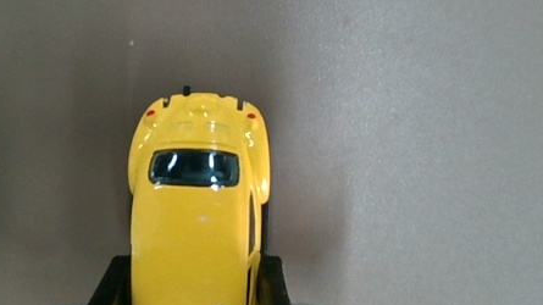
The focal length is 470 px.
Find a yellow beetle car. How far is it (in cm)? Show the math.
Location: (200, 147)
Opposite edges: (130, 238), (261, 240)
Apparent span = √((261 - 130)² + (240 - 238)²) = 131 px
Actual span ≈ 3.6 cm
Distance from the camera = focal length · actual span / apparent span = 470 · 3.6 / 131 = 12.9 cm
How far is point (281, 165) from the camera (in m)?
0.162
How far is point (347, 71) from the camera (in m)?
0.158
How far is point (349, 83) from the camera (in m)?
0.158
